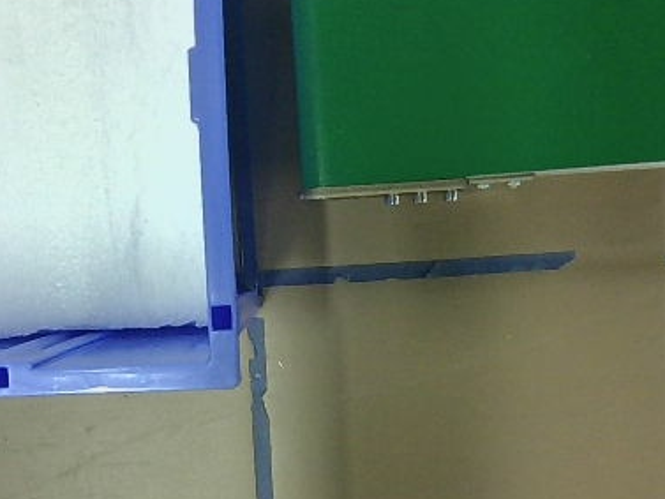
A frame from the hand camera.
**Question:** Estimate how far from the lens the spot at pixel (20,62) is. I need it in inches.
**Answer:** 17.4 inches

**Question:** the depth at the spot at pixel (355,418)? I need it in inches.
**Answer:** 18.4 inches

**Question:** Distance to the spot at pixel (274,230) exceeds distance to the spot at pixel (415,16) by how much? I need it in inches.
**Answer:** 2.4 inches

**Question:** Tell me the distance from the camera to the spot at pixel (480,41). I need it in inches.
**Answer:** 15.9 inches

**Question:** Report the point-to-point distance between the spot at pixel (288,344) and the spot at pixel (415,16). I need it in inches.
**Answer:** 7.4 inches

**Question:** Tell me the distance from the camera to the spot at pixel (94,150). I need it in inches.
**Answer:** 17.4 inches

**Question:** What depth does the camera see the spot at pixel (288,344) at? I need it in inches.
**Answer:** 18.3 inches

